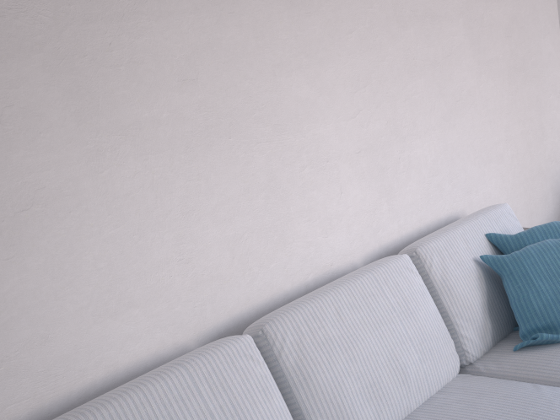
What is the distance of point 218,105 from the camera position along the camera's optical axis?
6.30ft

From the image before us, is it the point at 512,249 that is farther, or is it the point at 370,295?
the point at 512,249

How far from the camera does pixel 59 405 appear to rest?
1.60 metres

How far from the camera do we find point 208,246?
1893mm

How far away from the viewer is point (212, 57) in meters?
1.91

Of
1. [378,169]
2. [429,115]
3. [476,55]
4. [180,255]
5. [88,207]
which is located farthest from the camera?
[476,55]

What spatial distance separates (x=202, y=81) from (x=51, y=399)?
82 cm

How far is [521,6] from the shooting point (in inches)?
125

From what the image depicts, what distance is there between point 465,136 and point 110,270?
163 centimetres

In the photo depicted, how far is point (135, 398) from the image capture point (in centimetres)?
150

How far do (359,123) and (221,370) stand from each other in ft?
3.32

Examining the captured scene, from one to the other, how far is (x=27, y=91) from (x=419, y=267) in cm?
124

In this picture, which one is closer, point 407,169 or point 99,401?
point 99,401

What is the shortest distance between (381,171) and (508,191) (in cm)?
91

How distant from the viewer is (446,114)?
2725mm

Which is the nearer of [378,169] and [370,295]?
[370,295]

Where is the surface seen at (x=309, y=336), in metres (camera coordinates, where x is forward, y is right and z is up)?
(1.84, 0.07, -0.31)

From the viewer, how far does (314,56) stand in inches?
86.2

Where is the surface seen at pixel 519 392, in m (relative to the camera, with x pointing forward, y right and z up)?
(1.95, 0.64, -0.49)

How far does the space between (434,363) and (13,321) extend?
3.69ft

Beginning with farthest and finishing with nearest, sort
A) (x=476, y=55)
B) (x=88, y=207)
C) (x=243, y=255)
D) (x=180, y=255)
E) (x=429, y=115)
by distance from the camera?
(x=476, y=55), (x=429, y=115), (x=243, y=255), (x=180, y=255), (x=88, y=207)

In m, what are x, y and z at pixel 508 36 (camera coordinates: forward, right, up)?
(3.10, 0.97, 0.73)

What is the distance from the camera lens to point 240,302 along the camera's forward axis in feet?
6.47
